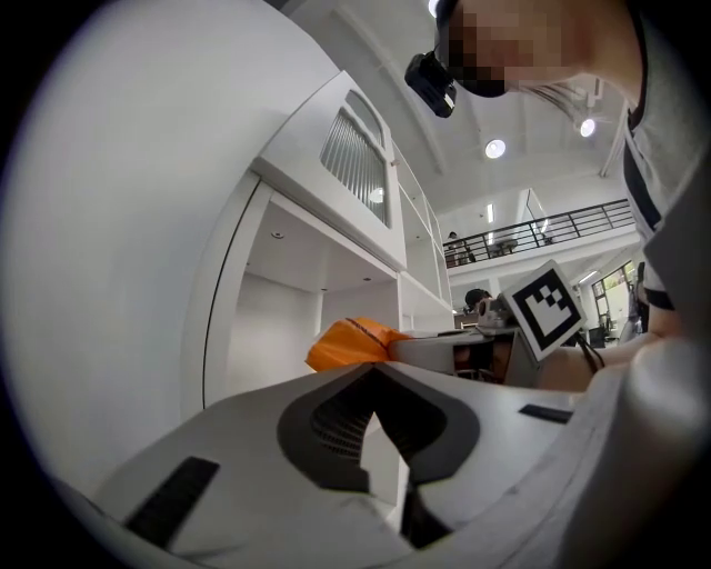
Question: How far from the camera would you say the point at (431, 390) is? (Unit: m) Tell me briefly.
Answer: Along the camera's viewing axis, the point at (431, 390) is 0.064 m out.

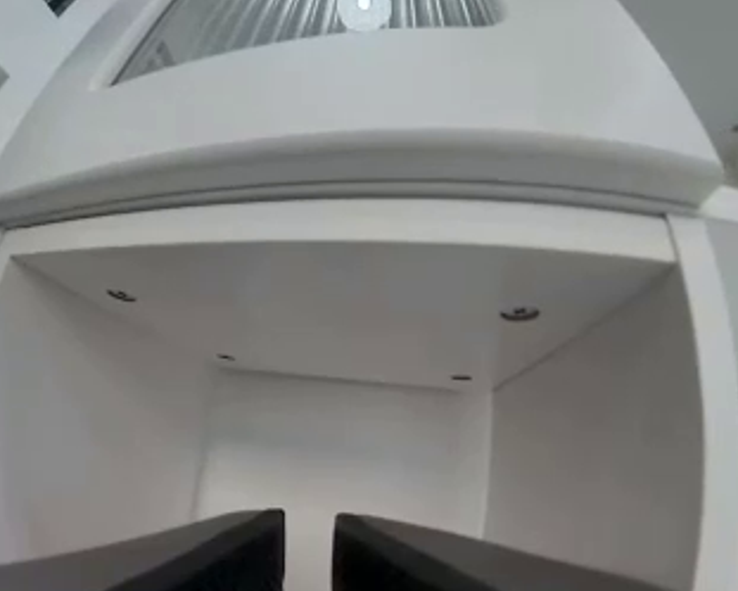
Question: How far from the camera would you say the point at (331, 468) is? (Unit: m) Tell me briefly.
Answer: Along the camera's viewing axis, the point at (331, 468) is 0.279 m out.

